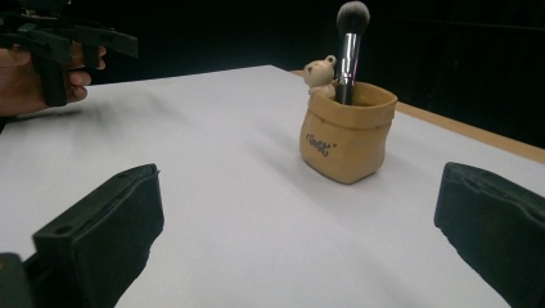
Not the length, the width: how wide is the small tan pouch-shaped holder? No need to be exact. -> It's about 7 cm across.
